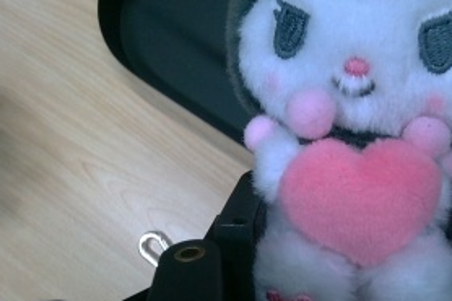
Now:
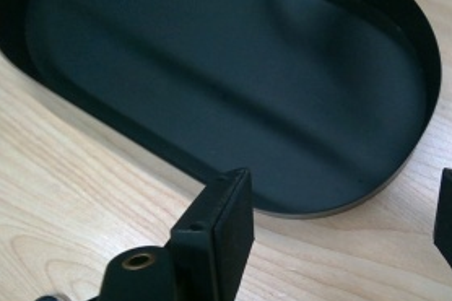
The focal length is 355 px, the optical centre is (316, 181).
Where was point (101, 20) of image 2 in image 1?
[179, 29]
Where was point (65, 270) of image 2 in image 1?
[161, 215]
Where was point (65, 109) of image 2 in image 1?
[154, 98]
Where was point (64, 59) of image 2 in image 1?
[151, 58]
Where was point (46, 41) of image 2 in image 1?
[136, 43]
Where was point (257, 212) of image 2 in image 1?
hidden
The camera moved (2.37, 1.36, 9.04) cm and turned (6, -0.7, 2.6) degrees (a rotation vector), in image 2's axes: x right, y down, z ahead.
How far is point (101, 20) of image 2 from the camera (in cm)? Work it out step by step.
In image 1: (179, 29)
Lens distortion: small
With the camera's turn undone = (179, 29) rotated by (-6, 0.7, -2.6) degrees = (183, 78)
Parallax in x = 183 - 101 = 82 px
Pixels from centre = 183 - 316 = -133 px
Depth = (focal length * move right - pixels from centre * move ahead) / parallax = (355 * 2.37 - (-133) * 9.04) / 82 = (841.35 - (-1202.32)) / 82 = 2043.67 / 82 = 24.9 cm
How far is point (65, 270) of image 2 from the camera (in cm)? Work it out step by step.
In image 1: (161, 215)
Lens distortion: small
With the camera's turn undone = (161, 215) rotated by (-6, 0.7, -2.6) degrees = (166, 260)
Parallax in x = 166 - 65 = 101 px
Pixels from centre = 166 - 316 = -150 px
Depth = (focal length * move right - pixels from centre * move ahead) / parallax = (355 * 2.37 - (-150) * 9.04) / 101 = (841.35 - (-1356)) / 101 = 2197.35 / 101 = 21.8 cm
